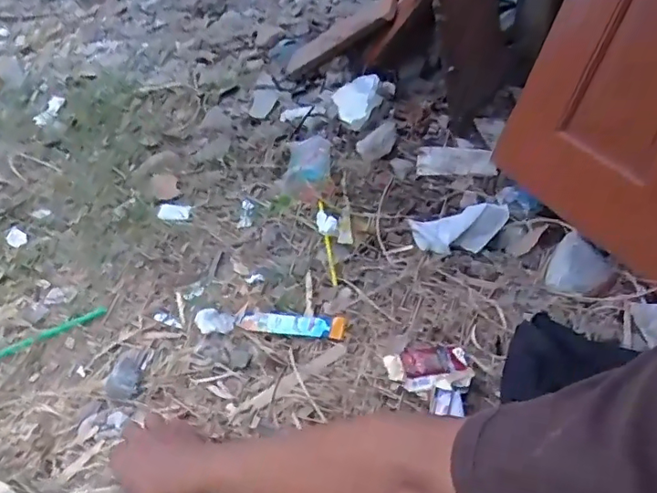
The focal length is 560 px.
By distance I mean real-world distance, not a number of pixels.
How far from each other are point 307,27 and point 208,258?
1.03 m

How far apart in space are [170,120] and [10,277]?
21.29 inches

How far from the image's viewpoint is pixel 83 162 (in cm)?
112.3

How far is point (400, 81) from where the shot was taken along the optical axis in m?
1.29

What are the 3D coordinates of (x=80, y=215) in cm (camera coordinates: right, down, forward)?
(-44.4, -5.6, 100.0)

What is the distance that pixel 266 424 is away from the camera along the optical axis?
0.65 m

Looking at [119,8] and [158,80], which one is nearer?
[158,80]

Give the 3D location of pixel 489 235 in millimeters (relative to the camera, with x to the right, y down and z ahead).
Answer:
(254, -18, 879)

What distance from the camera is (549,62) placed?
2.784ft

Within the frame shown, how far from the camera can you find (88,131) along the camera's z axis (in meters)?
1.22

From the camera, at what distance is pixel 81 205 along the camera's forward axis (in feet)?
3.33

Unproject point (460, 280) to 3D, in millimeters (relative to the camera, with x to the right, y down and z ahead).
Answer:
(192, 50, 809)

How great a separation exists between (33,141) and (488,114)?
100.8 cm

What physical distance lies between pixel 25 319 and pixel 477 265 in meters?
0.66

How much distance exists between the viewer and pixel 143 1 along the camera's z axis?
6.619 ft

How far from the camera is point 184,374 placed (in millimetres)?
708

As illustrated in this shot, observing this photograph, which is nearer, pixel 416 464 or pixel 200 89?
pixel 416 464

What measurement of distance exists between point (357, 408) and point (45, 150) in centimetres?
92.5

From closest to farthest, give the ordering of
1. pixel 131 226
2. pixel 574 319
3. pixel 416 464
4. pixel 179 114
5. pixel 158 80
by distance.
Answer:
pixel 416 464, pixel 574 319, pixel 131 226, pixel 179 114, pixel 158 80

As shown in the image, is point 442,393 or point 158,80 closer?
point 442,393

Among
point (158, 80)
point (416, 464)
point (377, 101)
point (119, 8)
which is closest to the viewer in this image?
point (416, 464)

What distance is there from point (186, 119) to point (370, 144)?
455mm

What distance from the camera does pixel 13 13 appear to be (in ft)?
6.54
